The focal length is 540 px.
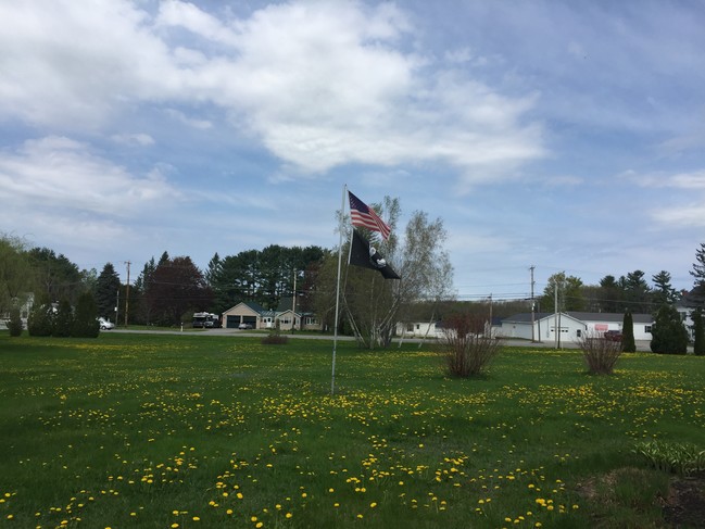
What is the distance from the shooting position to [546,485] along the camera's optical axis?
5.71 m

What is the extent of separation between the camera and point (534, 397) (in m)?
12.3

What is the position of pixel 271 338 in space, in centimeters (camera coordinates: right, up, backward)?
(-624, -566, -4172)

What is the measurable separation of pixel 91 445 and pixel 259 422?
8.60ft

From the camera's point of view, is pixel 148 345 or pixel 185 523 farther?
pixel 148 345

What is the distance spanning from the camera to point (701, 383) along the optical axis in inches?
608

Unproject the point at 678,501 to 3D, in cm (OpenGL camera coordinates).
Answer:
(302, -220, -505)

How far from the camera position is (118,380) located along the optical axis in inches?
605

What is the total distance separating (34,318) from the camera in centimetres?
4272

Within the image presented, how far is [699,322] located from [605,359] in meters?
31.4

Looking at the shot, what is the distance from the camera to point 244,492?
556 centimetres

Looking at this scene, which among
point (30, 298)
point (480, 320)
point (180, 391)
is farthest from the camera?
point (30, 298)

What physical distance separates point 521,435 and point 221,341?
38569 mm

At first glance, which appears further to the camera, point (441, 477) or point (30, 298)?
point (30, 298)

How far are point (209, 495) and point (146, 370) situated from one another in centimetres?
1460

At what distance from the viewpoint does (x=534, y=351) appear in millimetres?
42469

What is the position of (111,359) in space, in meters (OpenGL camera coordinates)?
(-10.79, -4.23, -24.34)

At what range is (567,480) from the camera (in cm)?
591

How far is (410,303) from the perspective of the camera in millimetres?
38812

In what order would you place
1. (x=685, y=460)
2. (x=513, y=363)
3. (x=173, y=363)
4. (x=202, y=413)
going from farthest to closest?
(x=513, y=363)
(x=173, y=363)
(x=202, y=413)
(x=685, y=460)

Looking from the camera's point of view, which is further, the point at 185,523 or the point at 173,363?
the point at 173,363

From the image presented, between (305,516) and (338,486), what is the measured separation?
93cm

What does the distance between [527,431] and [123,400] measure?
8179mm
